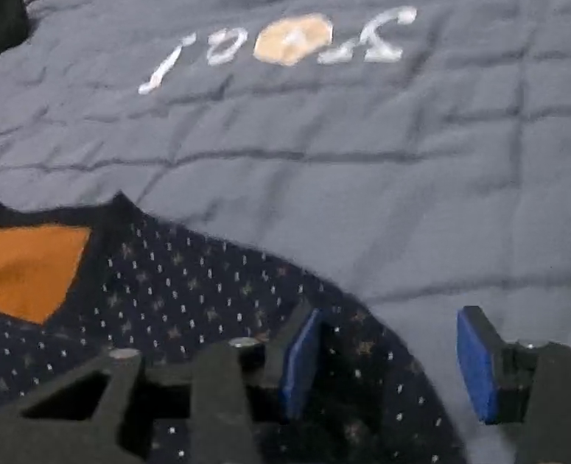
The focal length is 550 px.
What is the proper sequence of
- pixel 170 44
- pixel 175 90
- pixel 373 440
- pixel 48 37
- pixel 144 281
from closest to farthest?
1. pixel 373 440
2. pixel 144 281
3. pixel 175 90
4. pixel 170 44
5. pixel 48 37

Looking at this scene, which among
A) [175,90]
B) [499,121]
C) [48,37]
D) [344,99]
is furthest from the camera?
[48,37]

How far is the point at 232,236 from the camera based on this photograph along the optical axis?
26.9 cm

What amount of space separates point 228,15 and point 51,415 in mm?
508

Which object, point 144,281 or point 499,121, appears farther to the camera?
point 499,121

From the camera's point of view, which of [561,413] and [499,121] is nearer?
[561,413]

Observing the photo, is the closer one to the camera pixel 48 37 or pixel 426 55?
pixel 426 55

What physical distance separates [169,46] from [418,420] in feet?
1.49

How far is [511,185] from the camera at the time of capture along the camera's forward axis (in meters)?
0.23

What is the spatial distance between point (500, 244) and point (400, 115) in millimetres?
118

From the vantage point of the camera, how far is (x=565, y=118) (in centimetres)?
25.1

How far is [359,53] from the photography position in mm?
369

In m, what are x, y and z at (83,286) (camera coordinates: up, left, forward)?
(-0.026, 0.094, 0.241)

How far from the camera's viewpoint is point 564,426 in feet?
0.21

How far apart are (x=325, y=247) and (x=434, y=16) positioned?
0.24 m

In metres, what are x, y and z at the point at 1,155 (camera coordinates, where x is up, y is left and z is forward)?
(0.061, 0.257, 0.439)

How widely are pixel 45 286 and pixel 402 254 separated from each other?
0.574 feet

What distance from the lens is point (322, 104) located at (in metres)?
0.33

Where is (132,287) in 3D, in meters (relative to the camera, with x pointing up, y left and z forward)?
(-0.024, 0.067, 0.232)

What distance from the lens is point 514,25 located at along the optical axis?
0.34m

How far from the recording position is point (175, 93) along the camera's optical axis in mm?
412

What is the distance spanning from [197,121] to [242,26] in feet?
0.55

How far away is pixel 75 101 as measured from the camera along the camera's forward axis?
473 millimetres
